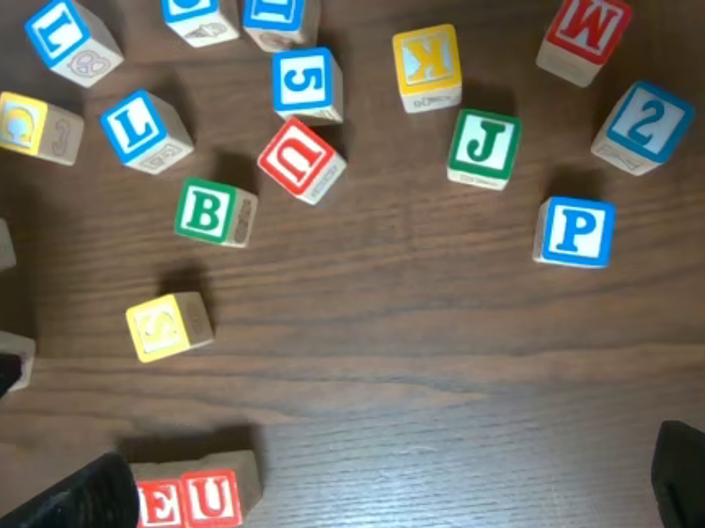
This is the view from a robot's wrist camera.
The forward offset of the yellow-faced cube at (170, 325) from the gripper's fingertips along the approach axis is 172 mm.
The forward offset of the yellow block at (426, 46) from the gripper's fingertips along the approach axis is 207 mm.
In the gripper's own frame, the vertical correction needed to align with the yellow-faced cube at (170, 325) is 60 mm down.
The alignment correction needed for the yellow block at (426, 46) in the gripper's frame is 22 mm right and 73 mm up.
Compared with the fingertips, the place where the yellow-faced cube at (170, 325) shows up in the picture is higher.
